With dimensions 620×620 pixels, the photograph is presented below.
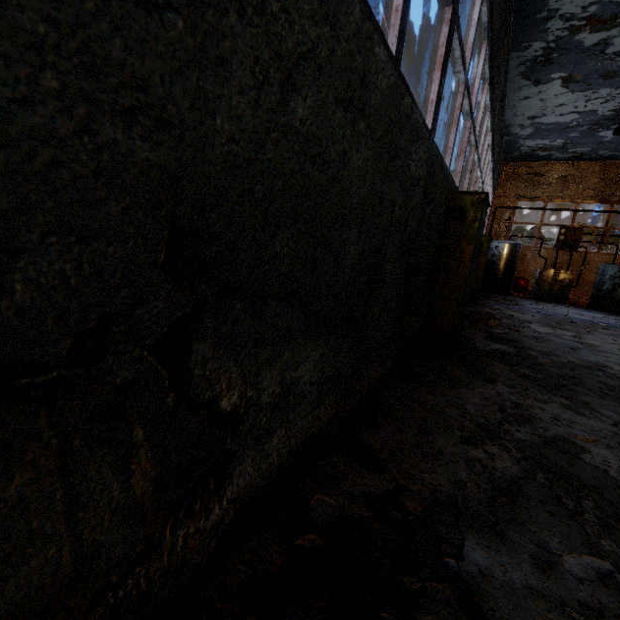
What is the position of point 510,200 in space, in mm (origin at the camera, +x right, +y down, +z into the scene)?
(10773, -5868, 16898)

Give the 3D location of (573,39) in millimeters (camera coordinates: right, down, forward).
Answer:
(6253, -6420, 7449)

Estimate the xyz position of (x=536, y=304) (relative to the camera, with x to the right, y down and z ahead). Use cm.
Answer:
(1023, -27, 1420)

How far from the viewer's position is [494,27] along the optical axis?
5.05 m

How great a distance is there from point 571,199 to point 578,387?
16156 millimetres

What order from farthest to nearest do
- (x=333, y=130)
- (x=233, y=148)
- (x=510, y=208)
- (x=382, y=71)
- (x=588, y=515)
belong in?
(x=510, y=208) → (x=588, y=515) → (x=382, y=71) → (x=333, y=130) → (x=233, y=148)

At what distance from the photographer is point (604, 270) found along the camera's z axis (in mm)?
14305

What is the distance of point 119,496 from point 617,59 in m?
12.9

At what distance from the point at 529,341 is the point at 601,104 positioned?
9.34 meters

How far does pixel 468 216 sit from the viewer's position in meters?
4.61

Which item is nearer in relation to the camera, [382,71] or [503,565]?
[503,565]

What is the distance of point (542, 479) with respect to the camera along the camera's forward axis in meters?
2.32

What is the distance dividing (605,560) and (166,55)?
9.63 feet

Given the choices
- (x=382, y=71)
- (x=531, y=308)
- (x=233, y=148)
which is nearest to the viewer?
(x=233, y=148)

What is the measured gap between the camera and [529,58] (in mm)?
8299

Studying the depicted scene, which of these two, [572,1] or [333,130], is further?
[572,1]

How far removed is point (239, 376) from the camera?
1.25 meters

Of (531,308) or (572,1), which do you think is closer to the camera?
(572,1)

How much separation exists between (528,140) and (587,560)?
16.8 m

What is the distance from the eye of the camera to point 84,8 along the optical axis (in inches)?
23.8

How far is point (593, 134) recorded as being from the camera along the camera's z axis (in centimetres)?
1226

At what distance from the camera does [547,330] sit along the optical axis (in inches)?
321

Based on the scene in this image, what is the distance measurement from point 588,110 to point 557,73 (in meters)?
3.02
